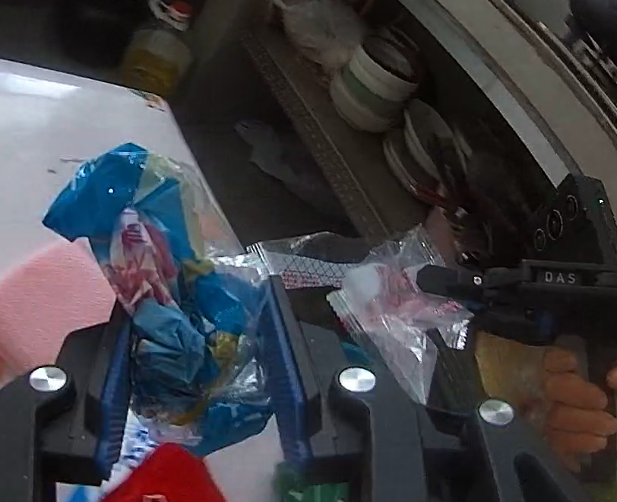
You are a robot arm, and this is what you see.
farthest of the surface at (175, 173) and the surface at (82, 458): The surface at (175, 173).
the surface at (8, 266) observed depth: 11.4 in.
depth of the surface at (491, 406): 3.2 in.
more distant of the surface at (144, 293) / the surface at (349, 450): The surface at (144, 293).
